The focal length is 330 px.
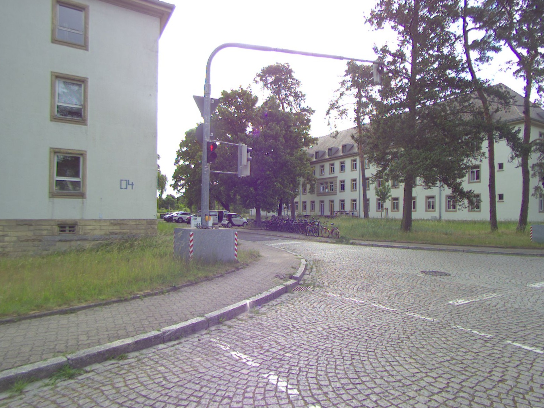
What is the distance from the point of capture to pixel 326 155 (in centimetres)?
6578

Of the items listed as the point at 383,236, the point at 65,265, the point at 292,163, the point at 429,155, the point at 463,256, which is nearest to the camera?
the point at 65,265

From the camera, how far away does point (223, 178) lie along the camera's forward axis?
1148 inches

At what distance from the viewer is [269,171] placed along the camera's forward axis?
29772mm

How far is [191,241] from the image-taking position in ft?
28.7

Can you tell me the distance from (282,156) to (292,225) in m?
6.21

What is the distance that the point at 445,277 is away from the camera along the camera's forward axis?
323 inches

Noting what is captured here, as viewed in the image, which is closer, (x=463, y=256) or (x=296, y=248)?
(x=463, y=256)

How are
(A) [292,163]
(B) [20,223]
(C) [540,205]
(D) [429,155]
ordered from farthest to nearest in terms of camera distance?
(C) [540,205] → (A) [292,163] → (D) [429,155] → (B) [20,223]

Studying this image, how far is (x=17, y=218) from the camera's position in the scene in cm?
1458

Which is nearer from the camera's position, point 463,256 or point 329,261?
point 329,261

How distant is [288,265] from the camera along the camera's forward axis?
953 cm

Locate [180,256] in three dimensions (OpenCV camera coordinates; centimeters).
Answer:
(-221, 122, 799)

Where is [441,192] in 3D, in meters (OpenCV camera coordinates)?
(23.02, -1.55, 46.56)

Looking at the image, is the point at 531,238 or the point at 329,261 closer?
the point at 329,261

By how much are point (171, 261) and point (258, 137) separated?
21.8 metres

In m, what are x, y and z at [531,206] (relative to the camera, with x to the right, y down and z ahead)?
(29.99, 0.26, 39.91)

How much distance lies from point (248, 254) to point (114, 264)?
4.16m

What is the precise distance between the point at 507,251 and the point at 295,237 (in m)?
9.95

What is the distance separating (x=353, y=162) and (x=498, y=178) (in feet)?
79.3

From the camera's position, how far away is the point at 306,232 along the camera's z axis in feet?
71.4

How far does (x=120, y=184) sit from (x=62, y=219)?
308cm

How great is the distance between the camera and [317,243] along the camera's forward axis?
641 inches
